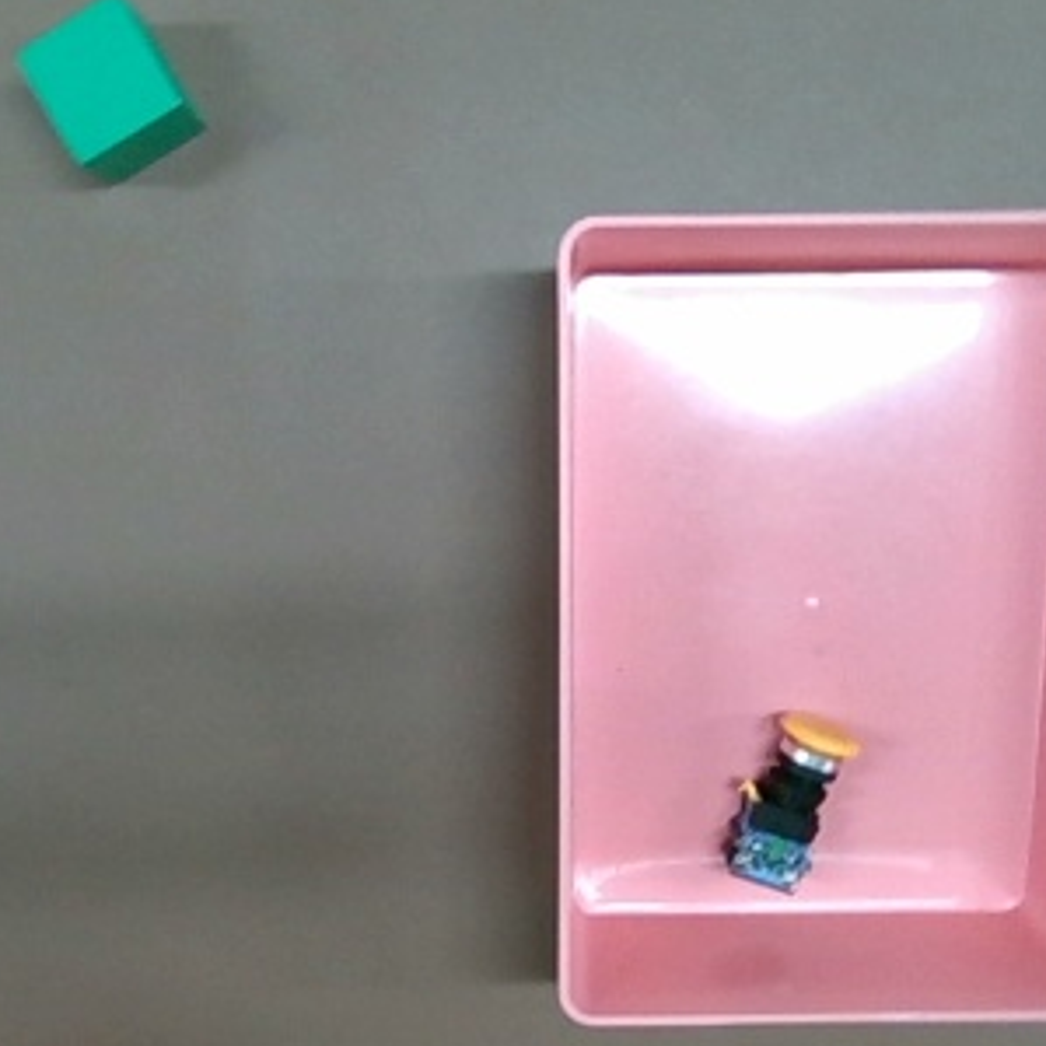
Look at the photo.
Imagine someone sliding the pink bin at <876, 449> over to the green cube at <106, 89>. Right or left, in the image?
Left.
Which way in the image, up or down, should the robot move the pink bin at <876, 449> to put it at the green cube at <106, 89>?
Up.
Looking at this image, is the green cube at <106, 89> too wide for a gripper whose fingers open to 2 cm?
Yes.
